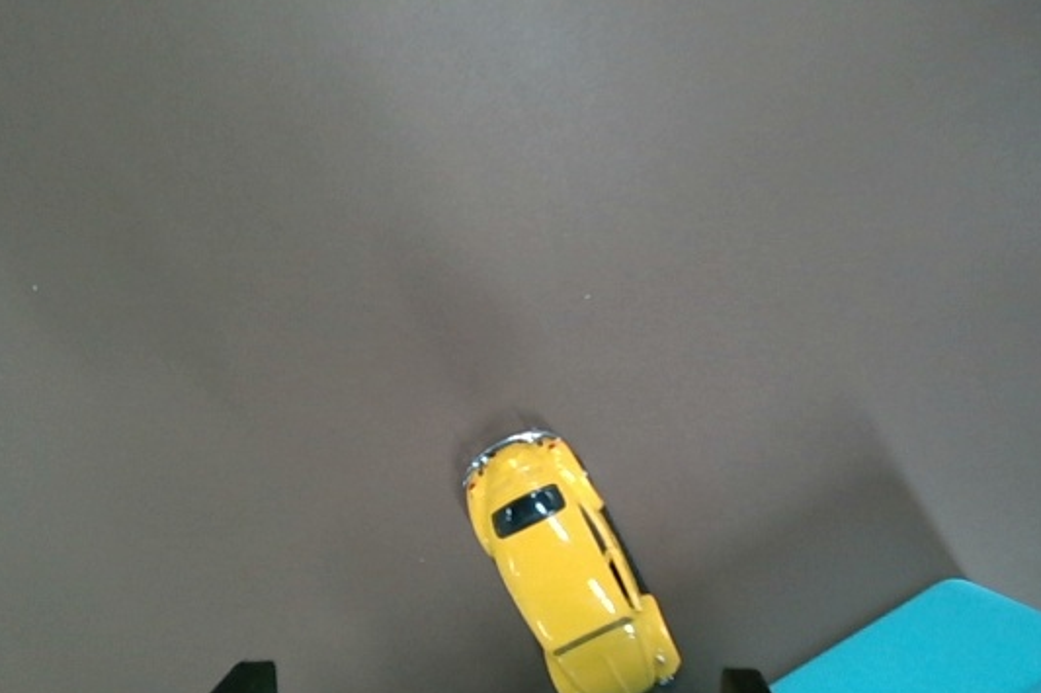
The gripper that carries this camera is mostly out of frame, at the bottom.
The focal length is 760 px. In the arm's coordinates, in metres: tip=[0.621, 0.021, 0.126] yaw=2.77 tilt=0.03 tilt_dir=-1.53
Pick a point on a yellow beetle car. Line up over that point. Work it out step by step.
Yellow beetle car: pixel (540, 518)
Where the gripper would land: (524, 556)
Offset right in the picture ≈ 0.006 m
Offset up in the picture ≈ 0.013 m
Picture right, in the arm's axes = (cos(yaw), sin(yaw)) = (cos(2.77), sin(2.77)) = (-0.932, 0.363)
Picture up, in the arm's axes = (-sin(yaw), cos(yaw)) = (-0.363, -0.932)
Move = offset right × picture right + offset up × picture up = 0.006 × (-0.932, 0.363) + 0.013 × (-0.363, -0.932) = (-0.010, -0.010) m
New position = tip + move = (0.621, 0.021) + (-0.010, -0.010) = (0.611, 0.011) m
Distance to move = √((-0.010)² + (-0.010)²) = 0.014 m
Lined up already (within 0.02 m)? 0.014 < 0.02, so yes
